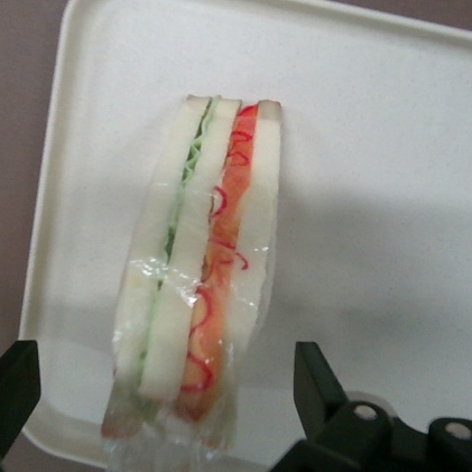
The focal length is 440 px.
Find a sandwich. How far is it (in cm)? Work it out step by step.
Location: (197, 270)
Opposite edges: (123, 277), (268, 295)
Span in the image = √((268 - 123)² + (295 - 277)²) = 146 px
Real span ≈ 5.0 cm
Depth = focal length · real span / span in the image = 440 · 5.0 / 146 = 15.1 cm
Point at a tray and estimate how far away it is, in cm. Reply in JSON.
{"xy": [400, 182], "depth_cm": 21.3}
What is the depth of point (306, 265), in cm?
22.5
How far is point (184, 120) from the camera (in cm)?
18.6
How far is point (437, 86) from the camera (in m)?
0.203
